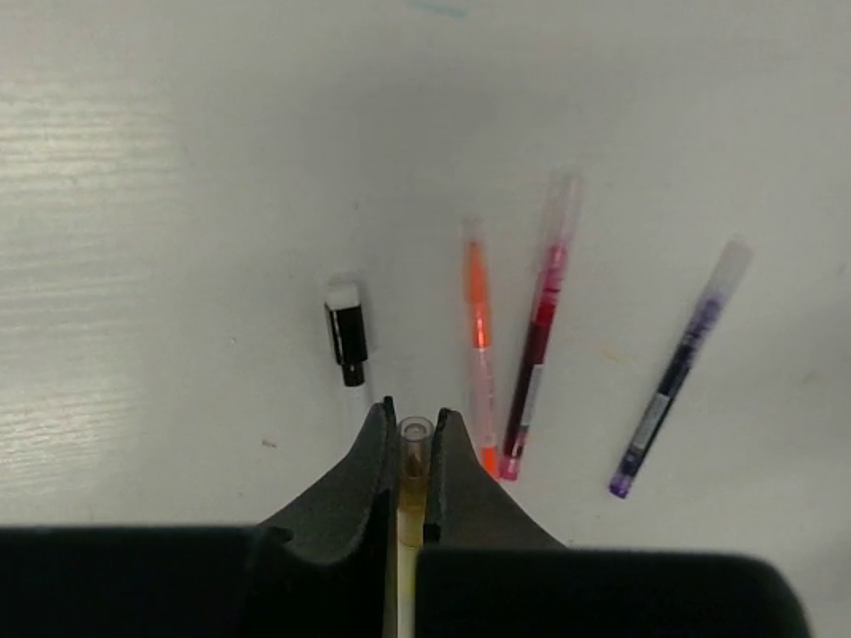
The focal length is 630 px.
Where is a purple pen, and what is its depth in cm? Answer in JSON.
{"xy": [734, 260], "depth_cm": 31.6}
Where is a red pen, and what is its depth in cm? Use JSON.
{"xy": [565, 196], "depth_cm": 27.1}
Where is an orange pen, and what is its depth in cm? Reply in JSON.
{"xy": [476, 279], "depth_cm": 26.3}
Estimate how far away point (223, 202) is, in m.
0.224
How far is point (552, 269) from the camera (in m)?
0.274
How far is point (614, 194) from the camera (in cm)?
28.0
